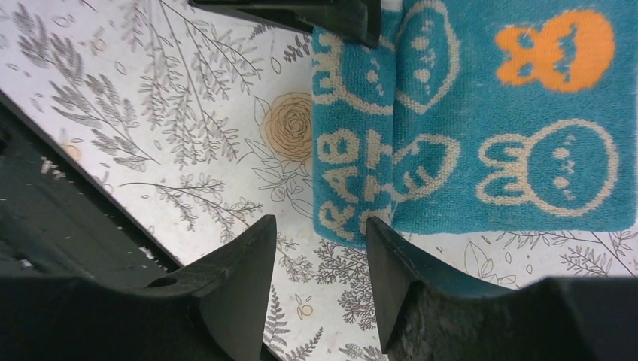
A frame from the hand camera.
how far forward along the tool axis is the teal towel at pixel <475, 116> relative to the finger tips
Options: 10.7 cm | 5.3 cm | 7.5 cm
5.3 cm
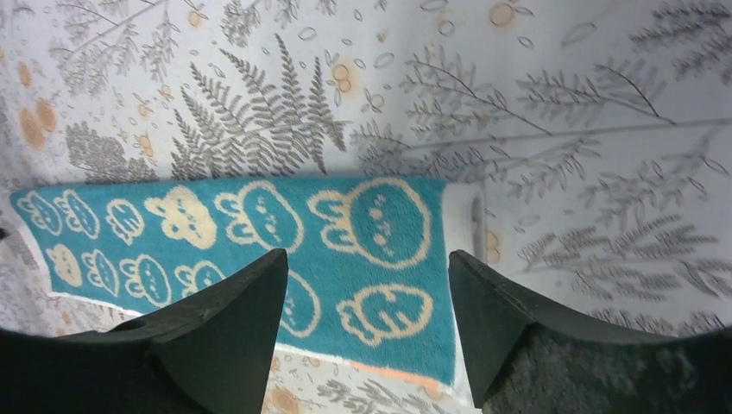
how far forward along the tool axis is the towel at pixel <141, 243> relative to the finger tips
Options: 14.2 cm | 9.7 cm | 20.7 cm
9.7 cm
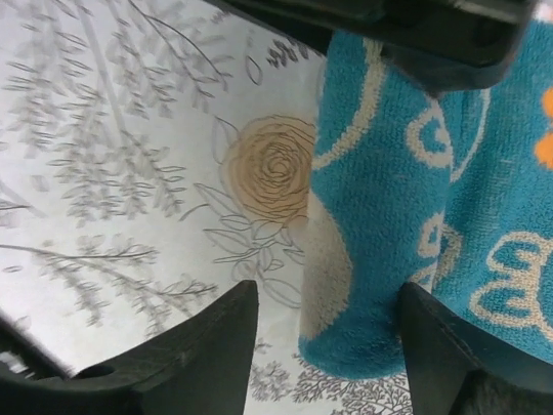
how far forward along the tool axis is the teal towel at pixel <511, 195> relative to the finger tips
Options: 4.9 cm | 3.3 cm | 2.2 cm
3.3 cm
